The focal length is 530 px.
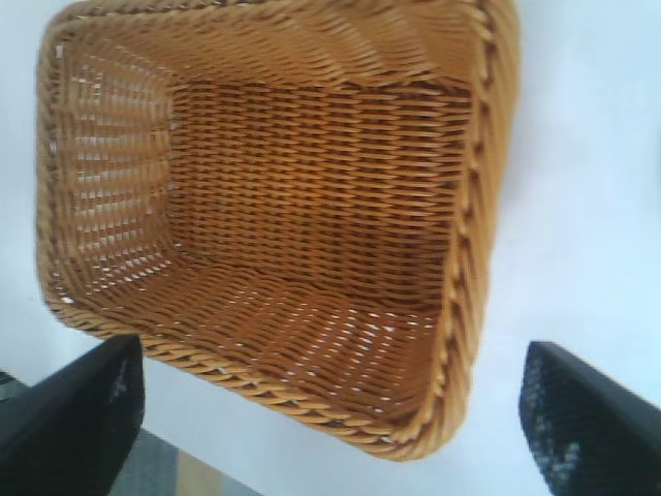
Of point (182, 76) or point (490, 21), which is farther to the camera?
point (182, 76)

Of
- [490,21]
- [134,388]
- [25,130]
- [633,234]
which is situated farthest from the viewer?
[25,130]

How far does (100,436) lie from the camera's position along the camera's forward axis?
101 mm

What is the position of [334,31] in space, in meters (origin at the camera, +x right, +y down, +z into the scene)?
(0.000, -0.089, 0.232)

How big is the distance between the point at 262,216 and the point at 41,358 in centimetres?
28.4

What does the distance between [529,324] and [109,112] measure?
0.275m

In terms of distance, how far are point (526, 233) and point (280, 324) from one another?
13.7cm

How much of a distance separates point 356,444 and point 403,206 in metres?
0.124

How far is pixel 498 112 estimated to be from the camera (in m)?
0.176

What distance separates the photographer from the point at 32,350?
48.1cm

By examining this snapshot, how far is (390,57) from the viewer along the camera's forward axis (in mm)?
255

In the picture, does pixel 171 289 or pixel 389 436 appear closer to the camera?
pixel 389 436

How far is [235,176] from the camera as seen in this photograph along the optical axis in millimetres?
339

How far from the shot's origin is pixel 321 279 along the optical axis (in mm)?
314

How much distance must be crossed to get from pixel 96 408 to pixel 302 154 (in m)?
0.232

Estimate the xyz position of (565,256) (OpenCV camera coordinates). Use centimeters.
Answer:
(11.0, 1.0, 25.3)

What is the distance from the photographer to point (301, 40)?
0.814 ft

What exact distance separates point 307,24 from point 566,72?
0.391 feet

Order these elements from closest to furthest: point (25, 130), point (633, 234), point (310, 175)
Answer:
point (633, 234) < point (310, 175) < point (25, 130)

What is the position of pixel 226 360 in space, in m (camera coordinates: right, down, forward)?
(-0.054, 0.062, 0.267)

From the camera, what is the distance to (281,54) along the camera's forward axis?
0.882 feet

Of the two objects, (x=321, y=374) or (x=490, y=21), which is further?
(x=321, y=374)

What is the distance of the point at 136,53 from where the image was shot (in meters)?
0.318
